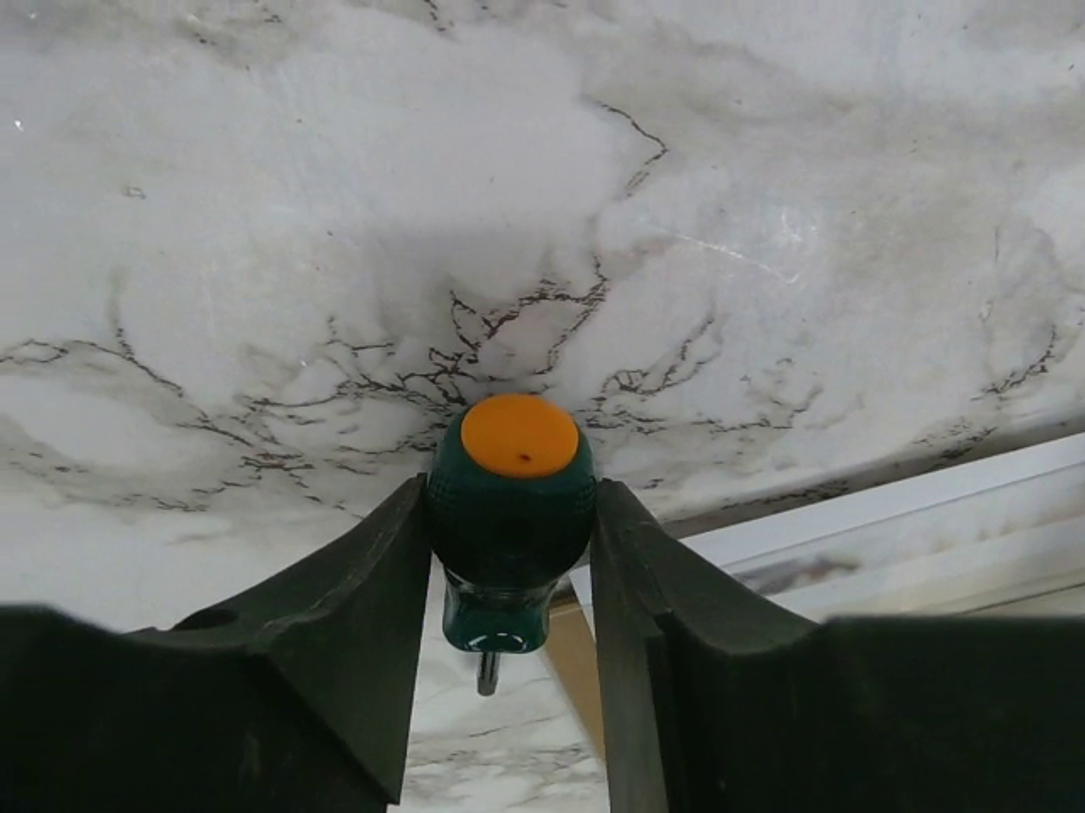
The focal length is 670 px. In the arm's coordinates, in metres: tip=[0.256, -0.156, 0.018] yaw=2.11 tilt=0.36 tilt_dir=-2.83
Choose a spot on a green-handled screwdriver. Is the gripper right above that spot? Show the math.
Green-handled screwdriver: pixel (511, 486)
Going straight down, the gripper lands at: (518, 498)
Error right in the picture ≈ -0.001 m
Error up in the picture ≈ 0.017 m
Picture right, in the arm's axes = (cos(yaw), sin(yaw)) = (cos(2.11), sin(2.11)) = (-0.513, 0.858)
Picture up, in the arm's axes = (-sin(yaw), cos(yaw)) = (-0.858, -0.513)
Move = error right × picture right + error up × picture up = -0.001 × (-0.513, 0.858) + 0.017 × (-0.858, -0.513) = (-0.014, -0.010) m
Target = tip + move = (0.256, -0.156) + (-0.014, -0.010) = (0.242, -0.166) m
Distance to move = √((-0.014)² + (-0.010)²) = 0.017 m
Lined up (within 0.02 m)? 0.017 < 0.02, so yes
